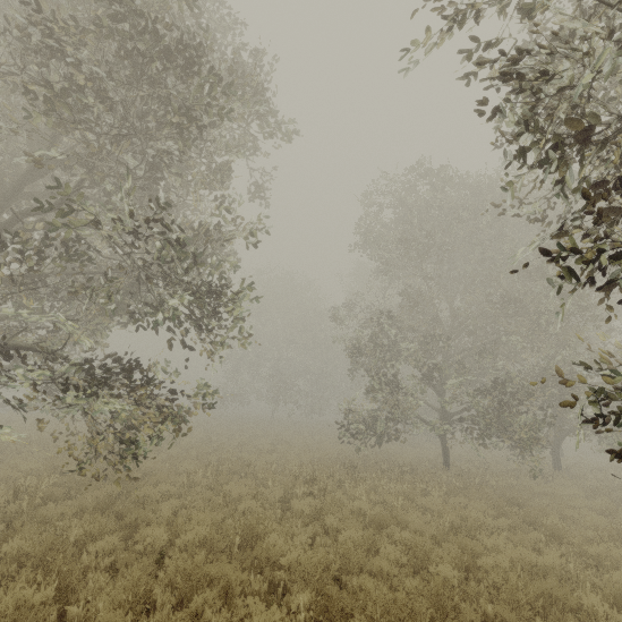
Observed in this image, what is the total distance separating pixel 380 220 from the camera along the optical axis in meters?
18.2

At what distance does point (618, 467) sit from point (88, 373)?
28.0 metres

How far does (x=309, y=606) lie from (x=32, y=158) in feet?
27.3

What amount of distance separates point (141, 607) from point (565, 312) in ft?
50.3

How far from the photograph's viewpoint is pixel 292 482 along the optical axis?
11041 millimetres

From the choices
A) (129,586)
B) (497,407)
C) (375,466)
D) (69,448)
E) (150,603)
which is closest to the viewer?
(129,586)

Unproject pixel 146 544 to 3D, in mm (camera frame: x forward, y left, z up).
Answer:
(6413, 2869, -4108)

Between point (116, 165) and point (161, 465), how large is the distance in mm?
9803

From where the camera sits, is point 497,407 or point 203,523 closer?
point 203,523

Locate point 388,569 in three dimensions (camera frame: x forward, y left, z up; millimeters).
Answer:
(5965, -1303, -4340)

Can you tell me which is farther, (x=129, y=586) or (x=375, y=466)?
(x=375, y=466)

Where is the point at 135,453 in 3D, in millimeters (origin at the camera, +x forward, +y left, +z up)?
(8412, 4003, -3285)

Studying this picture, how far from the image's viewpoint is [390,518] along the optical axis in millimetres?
8651

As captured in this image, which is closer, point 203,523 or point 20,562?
point 20,562

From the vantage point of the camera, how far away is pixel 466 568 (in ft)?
21.7

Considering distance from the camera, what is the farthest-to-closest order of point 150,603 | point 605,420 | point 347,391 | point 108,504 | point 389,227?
point 347,391
point 389,227
point 108,504
point 150,603
point 605,420

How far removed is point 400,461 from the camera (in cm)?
1833

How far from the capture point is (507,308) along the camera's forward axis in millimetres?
14589

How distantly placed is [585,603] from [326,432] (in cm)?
2608

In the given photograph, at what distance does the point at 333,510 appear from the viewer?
8.36 metres

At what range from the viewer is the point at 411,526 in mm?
8283

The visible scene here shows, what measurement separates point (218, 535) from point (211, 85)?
25.1ft
